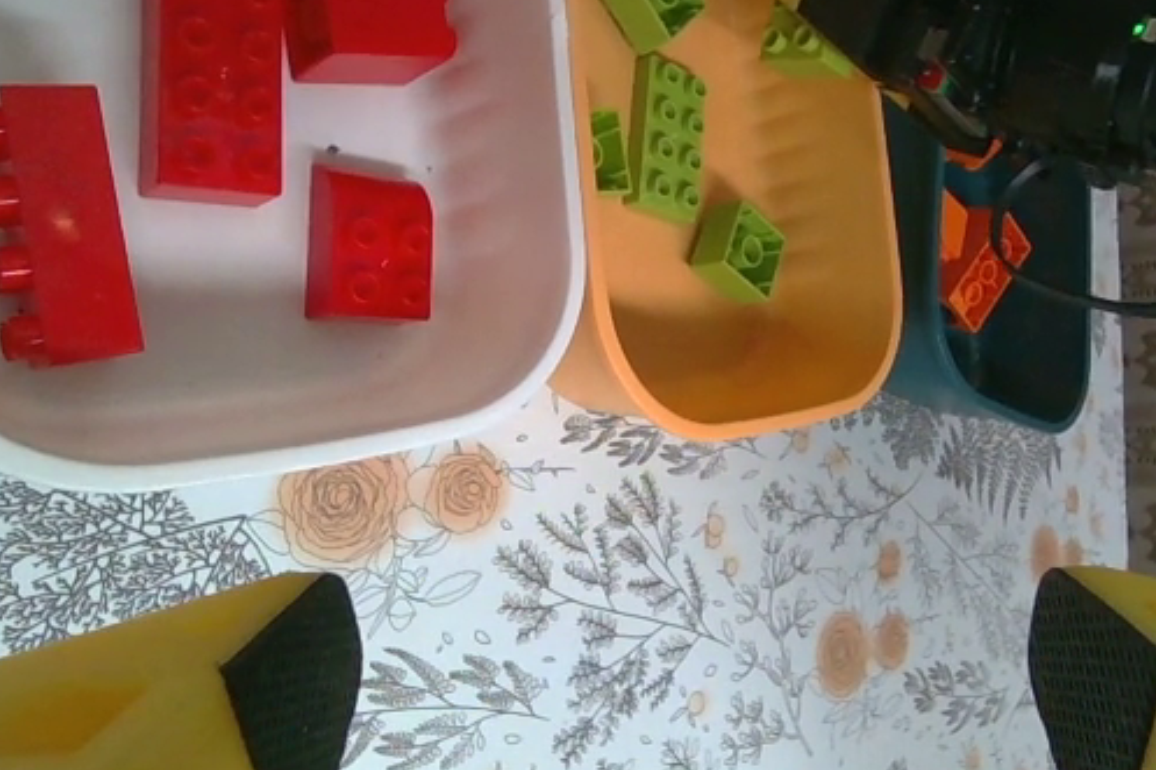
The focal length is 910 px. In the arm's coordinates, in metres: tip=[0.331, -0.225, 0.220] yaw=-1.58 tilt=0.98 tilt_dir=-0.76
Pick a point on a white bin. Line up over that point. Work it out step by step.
White bin: at (494, 268)
Where the gripper would land: (139, 527)
Error right in the image: about 0.083 m
Error up in the image: about 0.075 m
Image right, in the arm's axes = (cos(yaw), sin(yaw)) = (cos(-1.58), sin(-1.58)) = (-0.009, -1.000)
Image up, in the arm's axes = (-sin(yaw), cos(yaw)) = (1.000, -0.009)
Move = error right * image right + error up * image up = 0.083 * (-0.009, -1.000) + 0.075 * (1.000, -0.009) = (0.074, -0.084) m
New position = tip + move = (0.331, -0.225) + (0.074, -0.084) = (0.405, -0.309) m
Length of the move = sqrt(0.074^2 + (-0.084)^2) = 0.112 m
Lined up already (within 0.02 m)? 0.112 >= 0.02, so no
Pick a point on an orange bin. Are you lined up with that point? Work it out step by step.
Orange bin: at (836, 315)
Where the gripper would land: (139, 527)
Error right in the image: about 0.250 m
Error up in the image: about 0.077 m
Image right, in the arm's axes = (cos(yaw), sin(yaw)) = (cos(-1.58), sin(-1.58)) = (-0.009, -1.000)
Image up, in the arm's axes = (-sin(yaw), cos(yaw)) = (1.000, -0.009)
Move = error right * image right + error up * image up = 0.250 * (-0.009, -1.000) + 0.077 * (1.000, -0.009) = (0.075, -0.251) m
New position = tip + move = (0.331, -0.225) + (0.075, -0.251) = (0.406, -0.476) m
Length of the move = sqrt(0.075^2 + (-0.251)^2) = 0.262 m
Lined up (within 0.02 m)? 0.262 >= 0.02, so no
